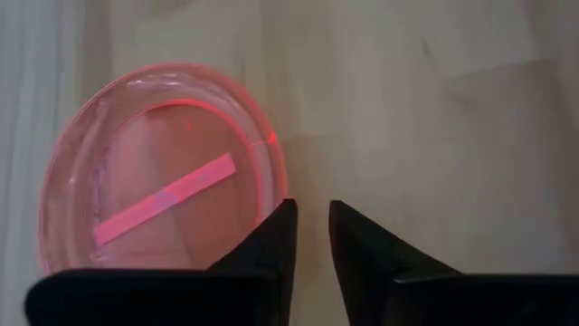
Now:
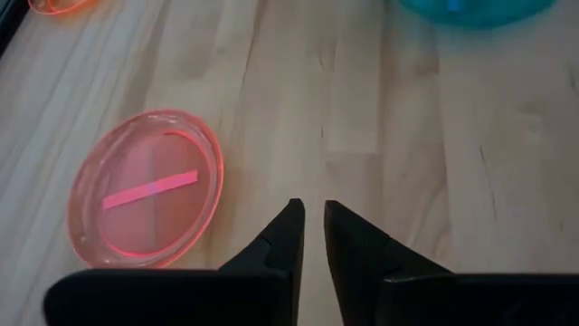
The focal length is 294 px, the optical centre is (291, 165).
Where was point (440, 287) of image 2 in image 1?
on the gripper
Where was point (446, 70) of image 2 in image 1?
out of view
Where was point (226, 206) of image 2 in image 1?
[300, 204]
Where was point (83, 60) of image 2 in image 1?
out of view
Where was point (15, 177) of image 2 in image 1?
out of view
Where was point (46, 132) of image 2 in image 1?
out of view
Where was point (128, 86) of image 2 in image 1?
[82, 45]
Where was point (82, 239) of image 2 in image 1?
hidden
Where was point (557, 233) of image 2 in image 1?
out of view
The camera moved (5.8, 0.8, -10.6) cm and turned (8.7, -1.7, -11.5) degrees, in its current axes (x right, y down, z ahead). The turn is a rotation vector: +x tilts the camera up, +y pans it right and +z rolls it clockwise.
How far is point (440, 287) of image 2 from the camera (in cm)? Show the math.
Match in image 1: it moves with the camera, so can't triangulate
Depth by eye ≈ 4.0 cm
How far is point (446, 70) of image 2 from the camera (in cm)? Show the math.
Match in image 1: out of view, so can't triangulate
Depth by eye ≈ 25.6 cm
